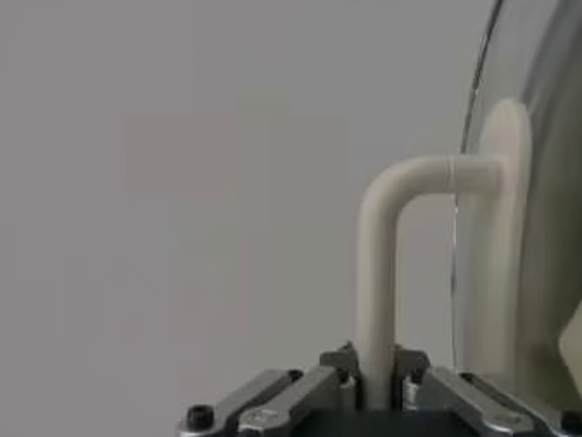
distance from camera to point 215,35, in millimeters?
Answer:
513mm
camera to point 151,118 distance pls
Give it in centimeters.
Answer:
52.7cm
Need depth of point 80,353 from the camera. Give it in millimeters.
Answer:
549mm
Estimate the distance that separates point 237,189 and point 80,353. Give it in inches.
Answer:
8.4in
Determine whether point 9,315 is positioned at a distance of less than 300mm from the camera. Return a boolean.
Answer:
False
